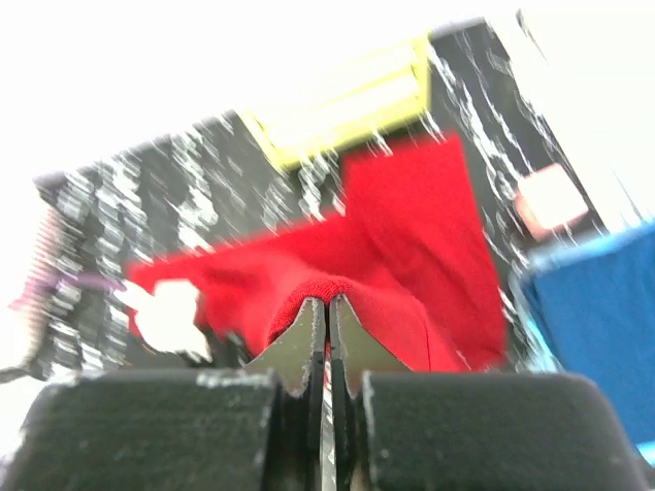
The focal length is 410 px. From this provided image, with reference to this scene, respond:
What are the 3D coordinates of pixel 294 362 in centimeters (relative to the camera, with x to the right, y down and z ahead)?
(-0.7, 2.4, 8.3)

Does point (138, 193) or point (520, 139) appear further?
point (138, 193)

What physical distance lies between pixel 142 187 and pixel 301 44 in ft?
1.40

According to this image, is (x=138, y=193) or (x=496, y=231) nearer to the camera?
(x=496, y=231)

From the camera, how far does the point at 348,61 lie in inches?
20.76

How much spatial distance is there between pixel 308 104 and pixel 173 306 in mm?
343

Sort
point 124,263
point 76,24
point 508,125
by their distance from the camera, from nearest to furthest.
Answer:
point 76,24 < point 508,125 < point 124,263

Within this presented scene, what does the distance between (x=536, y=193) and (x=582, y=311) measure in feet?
0.55

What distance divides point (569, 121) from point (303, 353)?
2.255 ft

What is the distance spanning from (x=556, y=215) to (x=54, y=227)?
83.6cm

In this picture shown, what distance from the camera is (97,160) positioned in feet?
2.64

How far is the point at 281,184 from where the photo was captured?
70.1cm

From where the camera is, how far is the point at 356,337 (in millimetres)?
98

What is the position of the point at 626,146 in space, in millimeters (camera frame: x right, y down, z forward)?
(438, -144, 582)

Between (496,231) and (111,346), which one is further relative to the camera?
(111,346)

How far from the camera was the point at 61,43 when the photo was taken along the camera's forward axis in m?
0.57

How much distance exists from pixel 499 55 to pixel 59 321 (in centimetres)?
89.9

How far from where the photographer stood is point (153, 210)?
749 mm

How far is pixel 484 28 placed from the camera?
70.9 centimetres

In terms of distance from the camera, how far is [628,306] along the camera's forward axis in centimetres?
43.5

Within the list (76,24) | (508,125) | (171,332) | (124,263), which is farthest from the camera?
(124,263)

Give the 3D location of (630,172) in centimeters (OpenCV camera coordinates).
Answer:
(44.3, -10.6, 57.9)

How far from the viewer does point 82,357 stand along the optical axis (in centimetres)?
68.0
